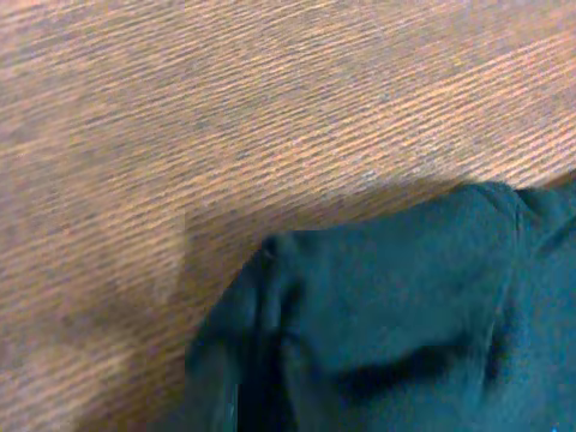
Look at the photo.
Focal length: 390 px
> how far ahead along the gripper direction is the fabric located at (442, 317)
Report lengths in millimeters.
17 mm
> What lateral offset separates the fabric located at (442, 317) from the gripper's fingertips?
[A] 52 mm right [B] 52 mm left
A
